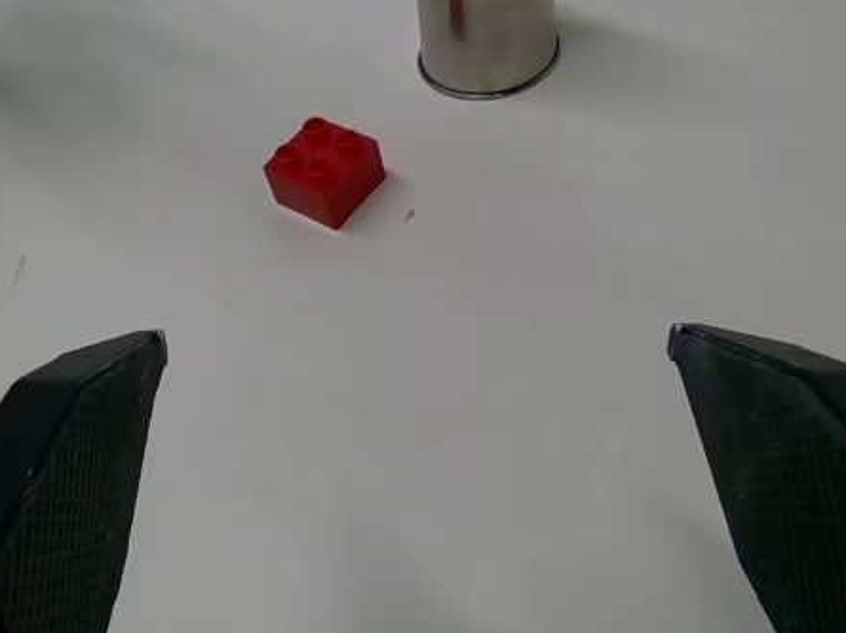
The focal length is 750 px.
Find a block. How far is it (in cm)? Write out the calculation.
Position in the image: (326, 173)
Edge pixels: (290, 208), (358, 133)
Size in pixels = √((358 − 290)² + (208 − 133)²) = 101 px
True size ≈ 3.7 cm
Distance = focal length × true size / size in pixels = 750 × 3.7 / 101 = 27.5 cm
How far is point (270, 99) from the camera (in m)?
0.326
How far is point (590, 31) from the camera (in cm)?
31.1
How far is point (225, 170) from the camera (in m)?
0.304
